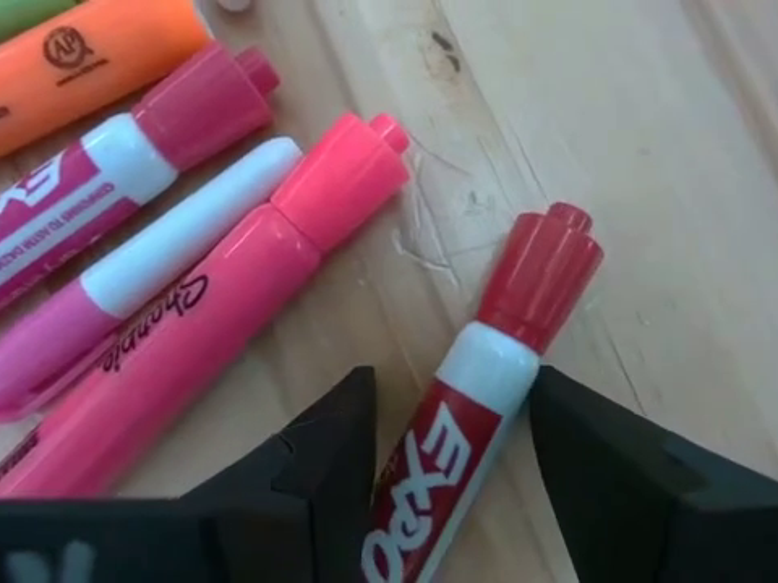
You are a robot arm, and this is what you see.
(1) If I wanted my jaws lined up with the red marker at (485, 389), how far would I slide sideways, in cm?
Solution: 0.5 centimetres to the right
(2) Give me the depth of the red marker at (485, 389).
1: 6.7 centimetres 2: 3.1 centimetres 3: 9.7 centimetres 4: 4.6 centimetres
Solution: 3
